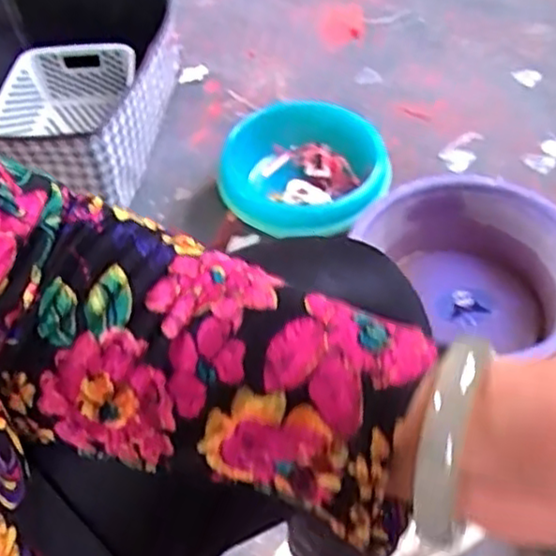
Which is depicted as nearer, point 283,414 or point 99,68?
point 283,414

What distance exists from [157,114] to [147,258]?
88.6cm

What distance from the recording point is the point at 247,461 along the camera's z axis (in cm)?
28.4

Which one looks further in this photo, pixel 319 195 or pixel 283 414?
pixel 319 195

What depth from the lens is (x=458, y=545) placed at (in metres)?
0.685

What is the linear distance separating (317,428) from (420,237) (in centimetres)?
77.5

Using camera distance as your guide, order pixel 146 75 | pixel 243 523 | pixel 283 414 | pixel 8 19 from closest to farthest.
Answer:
pixel 283 414
pixel 243 523
pixel 146 75
pixel 8 19

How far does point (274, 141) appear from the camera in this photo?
111.6 centimetres

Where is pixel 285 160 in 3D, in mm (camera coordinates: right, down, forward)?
(12, -182, 1091)

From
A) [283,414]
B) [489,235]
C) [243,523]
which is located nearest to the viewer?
[283,414]

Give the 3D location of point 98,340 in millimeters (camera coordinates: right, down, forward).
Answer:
(-75, 26, 298)

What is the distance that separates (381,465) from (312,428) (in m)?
0.028

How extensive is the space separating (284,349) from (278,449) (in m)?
0.039

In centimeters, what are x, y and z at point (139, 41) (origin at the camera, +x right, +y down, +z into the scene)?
(-24.4, -41.5, 123.6)

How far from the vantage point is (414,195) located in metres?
0.942

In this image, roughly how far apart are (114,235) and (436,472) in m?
0.177

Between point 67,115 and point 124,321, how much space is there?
3.683ft

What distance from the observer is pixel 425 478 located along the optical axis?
24.6 cm

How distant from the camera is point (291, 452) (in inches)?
10.61

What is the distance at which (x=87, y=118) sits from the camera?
1320 millimetres

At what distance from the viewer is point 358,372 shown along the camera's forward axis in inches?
9.84

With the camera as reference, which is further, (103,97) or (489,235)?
(103,97)

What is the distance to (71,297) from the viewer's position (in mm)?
309
